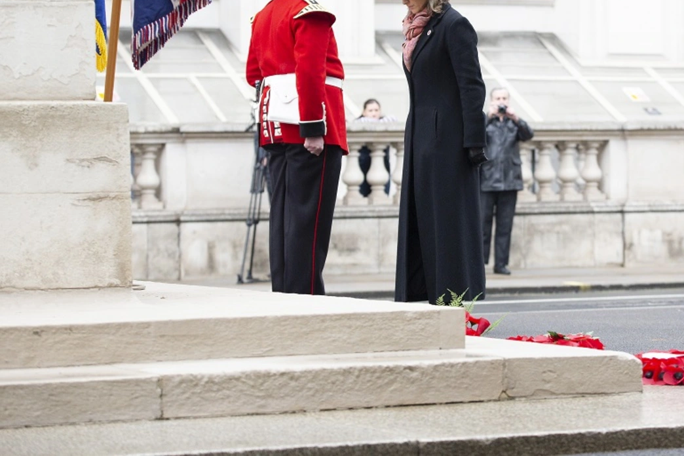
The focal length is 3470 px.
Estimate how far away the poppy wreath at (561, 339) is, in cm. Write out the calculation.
Edges: (508, 336), (604, 347)
Real size ≈ 40.0 cm
Size in the image = √((604 − 508)² + (347 − 336)²) = 97 px
Distance = focal length × real size ÷ size in the image = 3470 × 40.0 ÷ 97 = 1430.9 cm
